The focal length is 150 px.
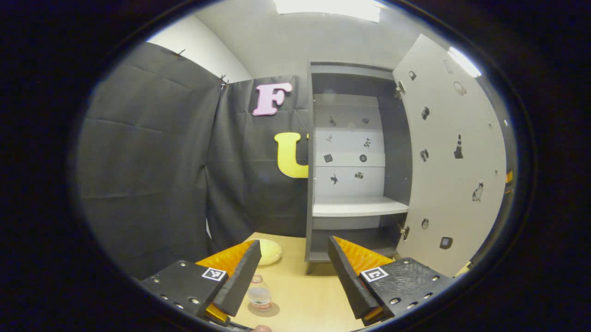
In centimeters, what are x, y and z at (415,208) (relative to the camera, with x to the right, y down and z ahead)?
(40.7, 14.9, 35.5)

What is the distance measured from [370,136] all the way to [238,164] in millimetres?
854

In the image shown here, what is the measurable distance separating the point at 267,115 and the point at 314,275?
1.130 m

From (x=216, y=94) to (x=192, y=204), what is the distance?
105.1cm

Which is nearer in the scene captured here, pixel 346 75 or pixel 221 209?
pixel 346 75

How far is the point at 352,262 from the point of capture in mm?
87

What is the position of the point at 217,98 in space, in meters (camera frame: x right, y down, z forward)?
(-0.662, -0.690, 1.011)

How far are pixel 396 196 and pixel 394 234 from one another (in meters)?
0.194

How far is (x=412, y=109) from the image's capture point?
34.8cm

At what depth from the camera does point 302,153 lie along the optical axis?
0.930m

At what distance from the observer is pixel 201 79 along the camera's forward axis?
888 mm

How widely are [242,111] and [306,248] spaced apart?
108.2 centimetres

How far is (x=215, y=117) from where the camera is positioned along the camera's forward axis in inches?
39.53

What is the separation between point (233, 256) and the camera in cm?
9.9

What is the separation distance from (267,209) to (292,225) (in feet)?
0.667

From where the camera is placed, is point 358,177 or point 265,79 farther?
point 265,79

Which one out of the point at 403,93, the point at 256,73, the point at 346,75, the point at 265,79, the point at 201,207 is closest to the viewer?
the point at 403,93

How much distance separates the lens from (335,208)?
49.1cm

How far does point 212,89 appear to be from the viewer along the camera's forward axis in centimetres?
100.7

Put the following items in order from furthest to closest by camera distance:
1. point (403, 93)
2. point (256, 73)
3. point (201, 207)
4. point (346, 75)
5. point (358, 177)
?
point (256, 73) > point (201, 207) > point (358, 177) > point (346, 75) > point (403, 93)

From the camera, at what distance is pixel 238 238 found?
0.899 meters

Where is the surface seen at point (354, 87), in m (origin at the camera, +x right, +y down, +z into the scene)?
(0.301, -0.462, 0.585)

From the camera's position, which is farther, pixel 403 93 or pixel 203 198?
pixel 203 198
